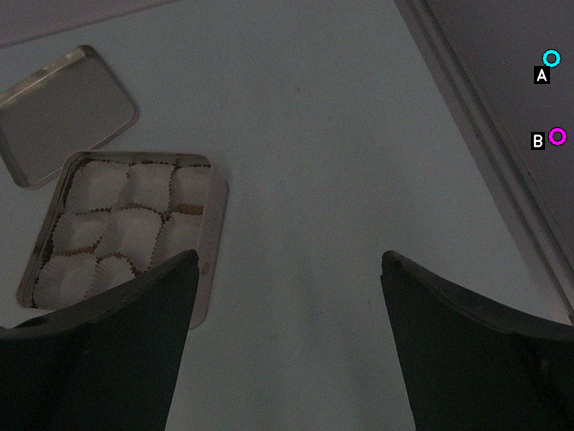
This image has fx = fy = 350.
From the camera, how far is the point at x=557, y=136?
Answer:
About 37.4 cm.
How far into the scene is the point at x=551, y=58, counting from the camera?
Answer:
That's 36.0 cm.
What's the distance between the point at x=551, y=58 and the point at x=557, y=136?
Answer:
The distance is about 8.2 cm.
